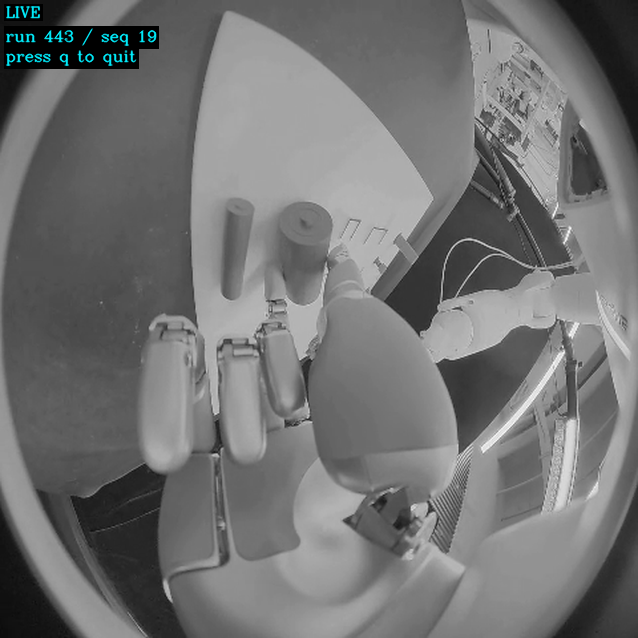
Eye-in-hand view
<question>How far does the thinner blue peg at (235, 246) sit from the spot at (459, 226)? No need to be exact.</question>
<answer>I'd say 80 cm.</answer>
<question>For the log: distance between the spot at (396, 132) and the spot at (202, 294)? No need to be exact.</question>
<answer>About 18 cm.</answer>
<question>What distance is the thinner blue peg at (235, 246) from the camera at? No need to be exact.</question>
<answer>8 cm or so.</answer>
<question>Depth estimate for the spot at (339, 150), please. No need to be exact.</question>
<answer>Looks like 10 cm.</answer>
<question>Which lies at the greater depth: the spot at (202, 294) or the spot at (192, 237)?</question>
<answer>Probably the spot at (202, 294).</answer>
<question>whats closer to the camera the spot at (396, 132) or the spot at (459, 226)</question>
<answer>Looks like the spot at (396, 132).</answer>
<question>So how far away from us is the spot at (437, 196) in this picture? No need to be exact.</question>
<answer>It's roughly 29 cm from the lens.</answer>
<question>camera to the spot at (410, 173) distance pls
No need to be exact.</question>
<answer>Estimated at 16 cm.</answer>
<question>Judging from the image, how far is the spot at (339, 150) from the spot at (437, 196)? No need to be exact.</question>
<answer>The distance is about 34 cm.</answer>
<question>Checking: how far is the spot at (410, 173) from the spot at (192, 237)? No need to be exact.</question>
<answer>I'd say 22 cm.</answer>
